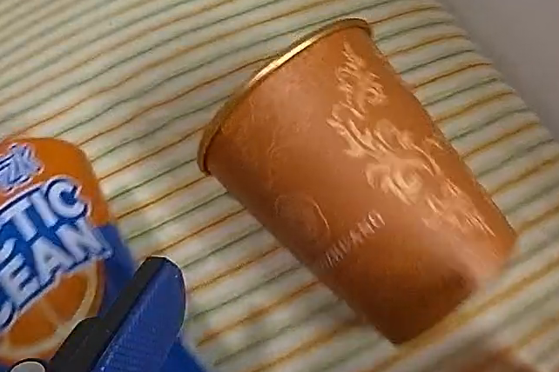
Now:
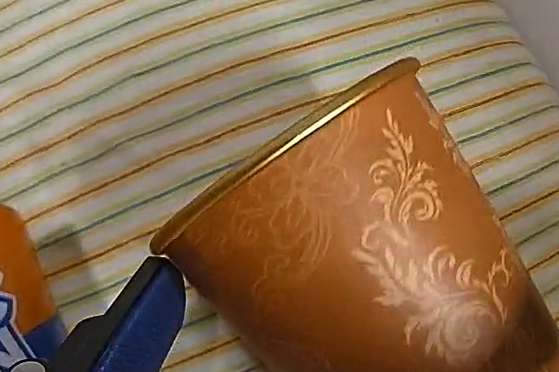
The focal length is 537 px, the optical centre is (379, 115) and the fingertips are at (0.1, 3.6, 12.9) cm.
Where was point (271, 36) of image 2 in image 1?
[273, 43]
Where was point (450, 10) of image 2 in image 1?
[408, 16]
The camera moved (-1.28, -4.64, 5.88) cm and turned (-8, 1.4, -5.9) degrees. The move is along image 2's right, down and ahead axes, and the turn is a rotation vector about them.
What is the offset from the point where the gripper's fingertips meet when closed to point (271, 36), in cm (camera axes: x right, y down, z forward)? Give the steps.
Same point in image 1: (273, 43)
Lens distortion: small
Corrected for the turn = (273, 43) rotated by (8, -1.4, 5.9) degrees = (268, -48)
Disparity in y = -48 − 36 = -84 px
Pixels from centre = -48 − 115 = -163 px
Depth = (focal length × move down − pixels from centre × move ahead) / disparity = (537 × (-4.64) − (-163) × 5.88) / (-84) = (-2491.68 − (-958.44)) / (-84) = -1533.24 / (-84) = 18.3 cm
Right of the camera ≈ -3.8 cm
Down from the camera ≈ -2.8 cm
From the fingertips = (right, down, depth) − fingertips = (-3.8, -2.8, 18.3) − (0.1, 3.6, 12.9) = (-3.9, -6.4, 5.4) cm
Would closing now pinch that exact spot? no
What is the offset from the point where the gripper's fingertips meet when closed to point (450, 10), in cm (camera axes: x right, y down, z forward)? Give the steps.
Same point in image 1: (408, 16)
Lens distortion: small
Corrected for the turn = (408, 16) rotated by (8, -1.4, 5.9) degrees = (410, -61)
Disparity in y = -61 − 10 = -71 px
Pixels from centre = -61 − 115 = -176 px
Depth = (focal length × move down − pixels from centre × move ahead) / disparity = (537 × (-4.64) − (-176) × 5.88) / (-71) = (-2491.68 − (-1034.88)) / (-71) = -1456.8 / (-71) = 20.5 cm
Right of the camera = (x − centre x) × depth / focal length = (450 − 379) × 20.5 / 537 = 2.7 cm
Down from the camera = (y − centre y) × depth / focal length = (10 − 115) × 20.5 / 537 = -4.0 cm
From the fingertips = (right, down, depth) − fingertips = (2.7, -4.0, 20.5) − (0.1, 3.6, 12.9) = (2.6, -7.6, 7.6) cm
Would closing now pinch that exact spot? no
